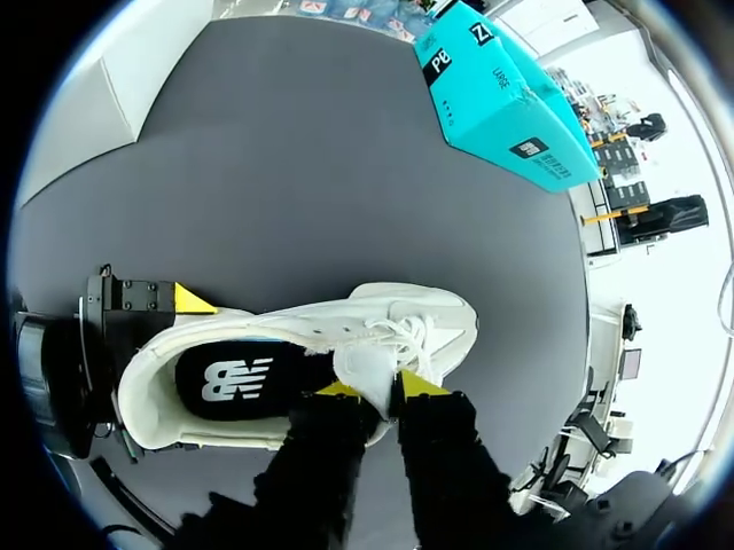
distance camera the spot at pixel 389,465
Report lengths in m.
0.224 meters
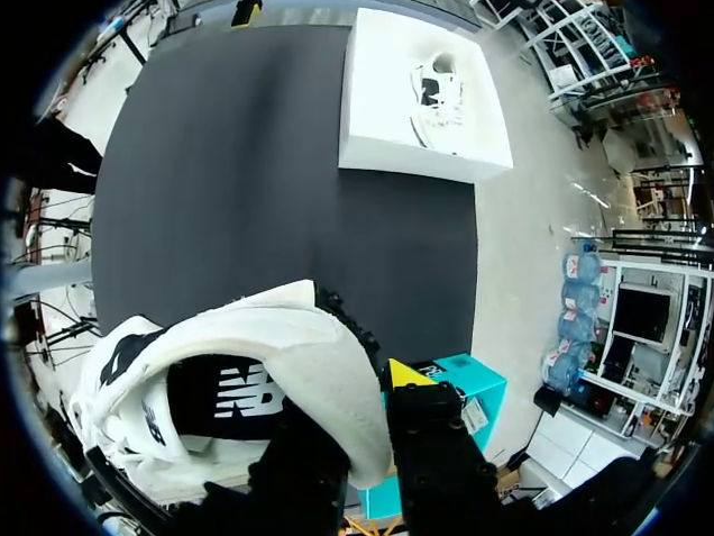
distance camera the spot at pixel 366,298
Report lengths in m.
0.445 meters
